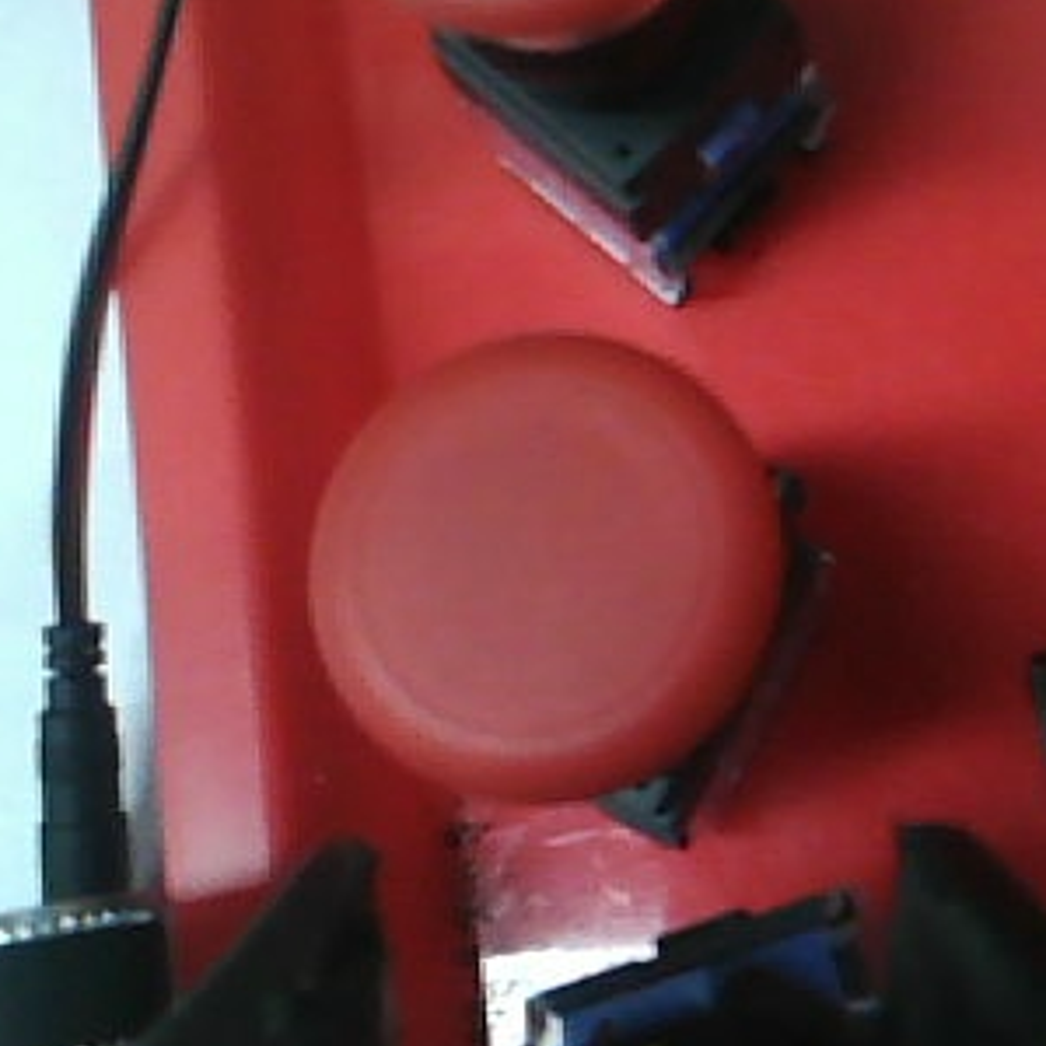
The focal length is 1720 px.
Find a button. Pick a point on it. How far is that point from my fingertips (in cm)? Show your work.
Where the fingertips would meet: at (673, 974), depth ~ 11.7 cm
Button: at (550, 557), depth ~ 13.6 cm
Forward = object depth - fingertip depth = 13.6 - 11.7 = 1.9 cm
Right of the fingertips ~ -0.9 cm
Down from the fingertips ~ -2.7 cm
Straight-line distance = sqrt(forward**2 + right**2 + down**2) = sqrt(1.9**2 + (-0.9)**2 + (-2.7)**2) = 3.4 cm
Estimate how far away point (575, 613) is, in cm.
13.4
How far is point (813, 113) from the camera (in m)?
0.21
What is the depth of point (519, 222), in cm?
23.0
